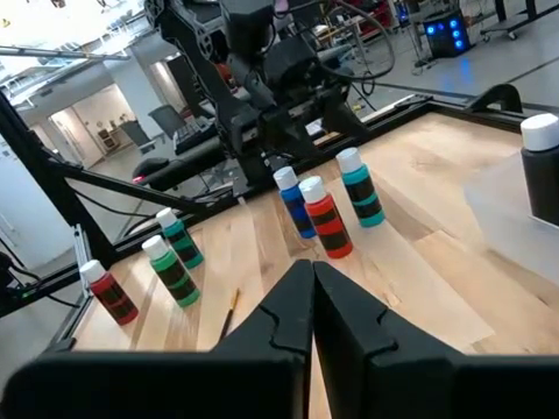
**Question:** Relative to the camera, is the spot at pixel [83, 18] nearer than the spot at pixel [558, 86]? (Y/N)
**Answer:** N

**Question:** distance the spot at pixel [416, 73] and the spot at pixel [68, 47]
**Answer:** roughly 433 centimetres

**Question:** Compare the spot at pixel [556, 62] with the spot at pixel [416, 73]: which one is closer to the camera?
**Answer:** the spot at pixel [556, 62]

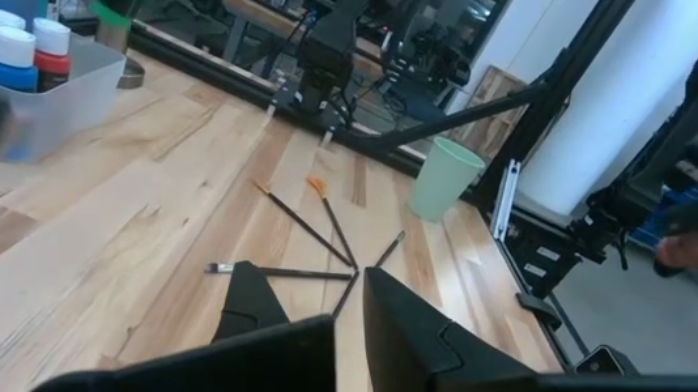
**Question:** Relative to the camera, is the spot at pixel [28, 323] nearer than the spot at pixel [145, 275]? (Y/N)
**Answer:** Y

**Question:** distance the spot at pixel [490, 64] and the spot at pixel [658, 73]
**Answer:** roughly 124 centimetres

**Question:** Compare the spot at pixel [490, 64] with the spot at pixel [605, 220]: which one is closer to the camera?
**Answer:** the spot at pixel [605, 220]

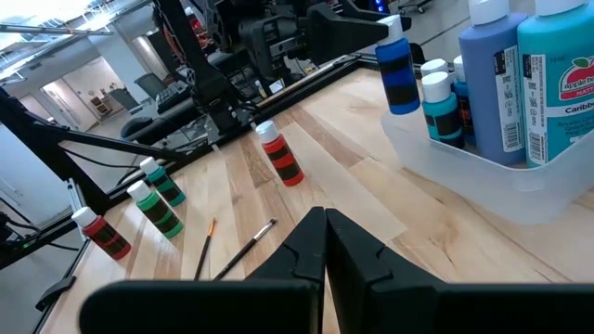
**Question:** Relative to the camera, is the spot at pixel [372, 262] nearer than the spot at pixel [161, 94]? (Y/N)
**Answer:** Y

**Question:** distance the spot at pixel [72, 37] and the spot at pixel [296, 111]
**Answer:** roughly 516 centimetres

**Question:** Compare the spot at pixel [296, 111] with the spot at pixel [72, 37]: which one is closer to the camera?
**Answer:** the spot at pixel [296, 111]

